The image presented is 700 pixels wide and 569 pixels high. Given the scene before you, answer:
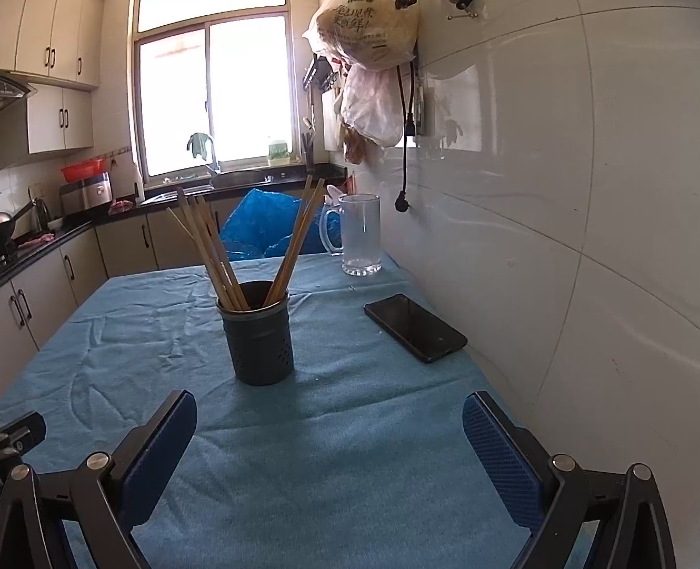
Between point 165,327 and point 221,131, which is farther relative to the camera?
point 221,131

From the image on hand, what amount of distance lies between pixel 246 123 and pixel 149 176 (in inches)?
31.32

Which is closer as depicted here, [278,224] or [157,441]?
[157,441]

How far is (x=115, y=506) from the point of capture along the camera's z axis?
0.154 feet

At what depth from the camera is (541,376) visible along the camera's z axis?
0.40 metres

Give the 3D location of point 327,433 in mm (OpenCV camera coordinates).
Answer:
(-21, 144, 288)

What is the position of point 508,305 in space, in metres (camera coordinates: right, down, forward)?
(0.258, 0.032, 0.479)

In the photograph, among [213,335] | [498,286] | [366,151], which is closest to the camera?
[213,335]

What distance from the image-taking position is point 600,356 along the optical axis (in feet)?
0.95

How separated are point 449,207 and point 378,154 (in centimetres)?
50.4

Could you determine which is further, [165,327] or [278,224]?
[278,224]

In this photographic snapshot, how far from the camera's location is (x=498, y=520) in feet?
0.61

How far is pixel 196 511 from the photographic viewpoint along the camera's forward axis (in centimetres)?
19.4

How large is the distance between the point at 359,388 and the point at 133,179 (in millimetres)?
2229

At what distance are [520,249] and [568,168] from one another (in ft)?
0.51

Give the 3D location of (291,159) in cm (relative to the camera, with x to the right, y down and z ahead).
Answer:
(-38.5, -85.2, 206.2)

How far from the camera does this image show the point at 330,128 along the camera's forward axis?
167.7 cm

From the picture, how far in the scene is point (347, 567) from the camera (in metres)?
0.16

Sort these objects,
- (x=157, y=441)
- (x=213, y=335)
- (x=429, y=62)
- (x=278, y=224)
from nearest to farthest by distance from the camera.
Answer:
(x=157, y=441)
(x=213, y=335)
(x=429, y=62)
(x=278, y=224)

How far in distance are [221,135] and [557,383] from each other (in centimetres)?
225.8

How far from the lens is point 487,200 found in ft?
1.66

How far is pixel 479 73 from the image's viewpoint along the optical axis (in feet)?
1.42

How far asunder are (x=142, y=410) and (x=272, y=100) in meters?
2.14
